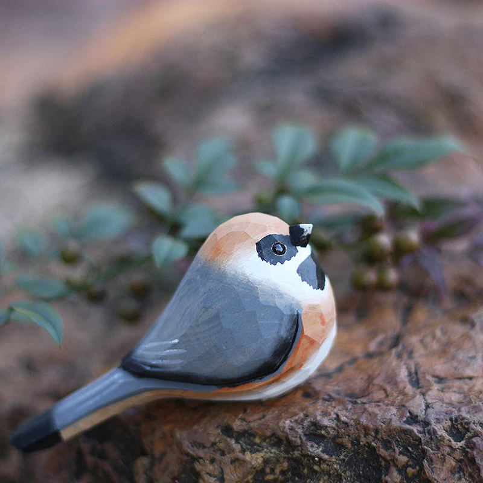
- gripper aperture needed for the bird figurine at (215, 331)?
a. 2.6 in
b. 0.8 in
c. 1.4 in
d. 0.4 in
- c
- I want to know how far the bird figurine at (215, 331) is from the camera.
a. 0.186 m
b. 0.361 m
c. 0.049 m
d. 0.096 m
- a
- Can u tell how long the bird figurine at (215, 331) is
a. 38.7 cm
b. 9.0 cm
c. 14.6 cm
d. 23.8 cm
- b
